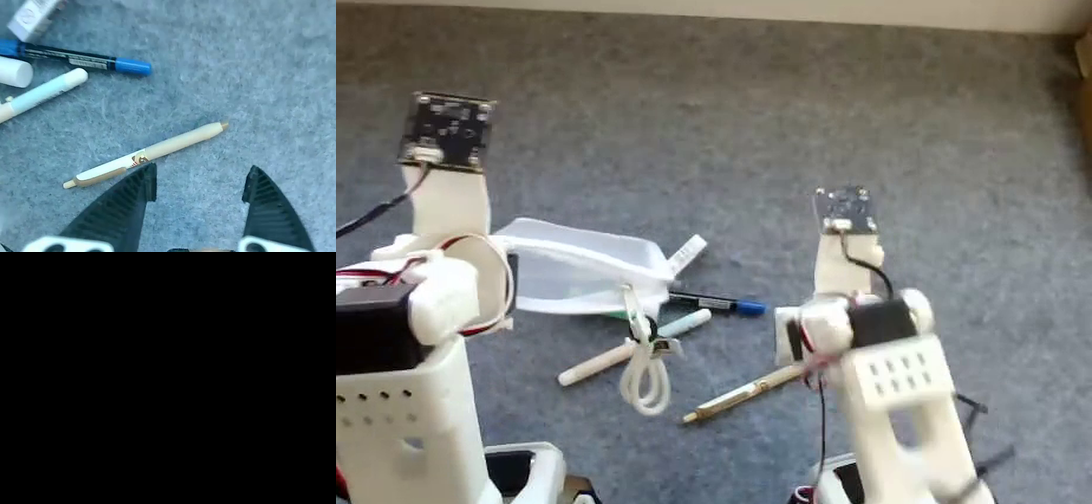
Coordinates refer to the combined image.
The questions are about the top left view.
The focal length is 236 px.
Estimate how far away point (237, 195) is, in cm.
19.6
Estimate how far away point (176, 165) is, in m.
0.194
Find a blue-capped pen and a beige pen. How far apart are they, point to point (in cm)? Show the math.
Blue-capped pen: at (79, 59), depth ≈ 17.5 cm
Beige pen: at (152, 152), depth ≈ 18.5 cm
Difference in the image plane ≈ 8.7 cm
Depth difference = 18.5 - 17.5 = 1.0 cm
Total distance = √(difference in the image plane² + depth difference²) = √(8.7² + 1.0²) = 8.8 cm
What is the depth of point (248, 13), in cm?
17.1
